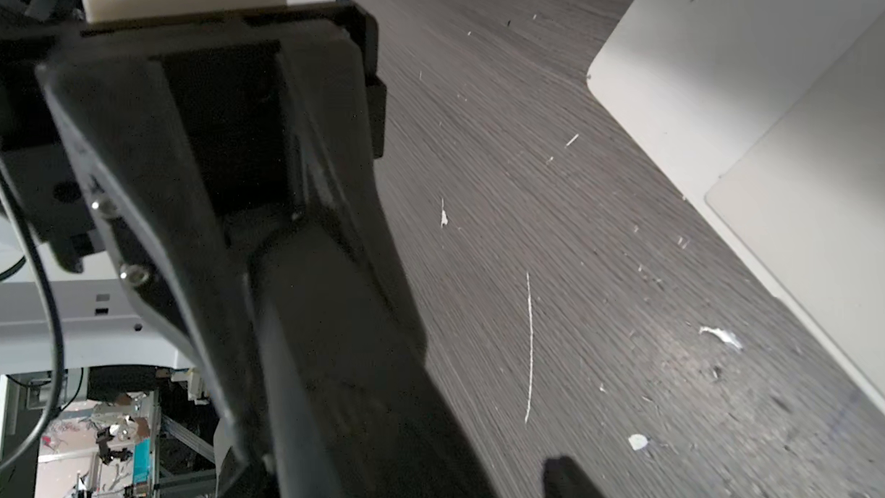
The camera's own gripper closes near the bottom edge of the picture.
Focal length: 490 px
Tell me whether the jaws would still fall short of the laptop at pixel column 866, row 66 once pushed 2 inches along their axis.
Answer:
yep
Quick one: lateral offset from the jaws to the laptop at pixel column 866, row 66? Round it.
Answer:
Close to 14 centimetres right.
